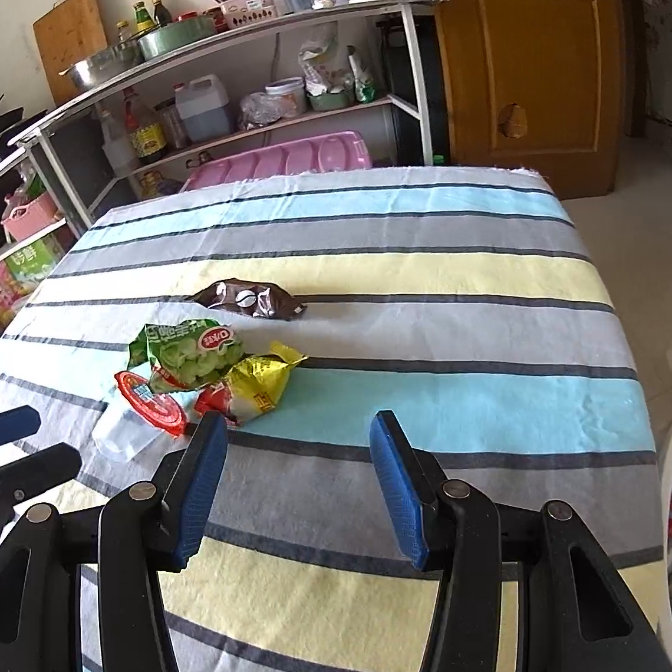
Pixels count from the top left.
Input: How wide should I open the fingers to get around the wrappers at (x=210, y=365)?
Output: 0.040 metres
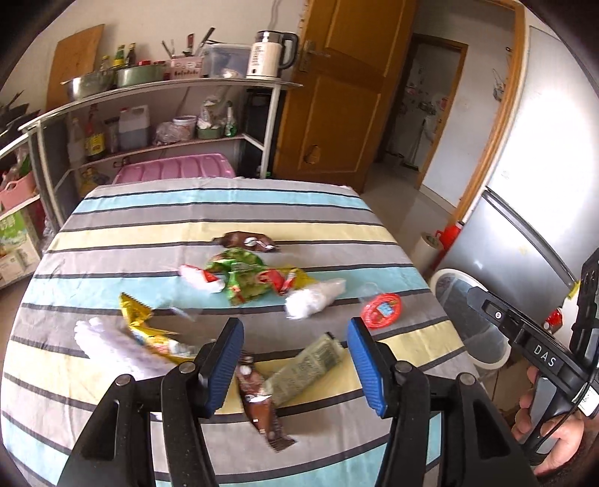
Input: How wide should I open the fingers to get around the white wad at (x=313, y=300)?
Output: 0.029 metres
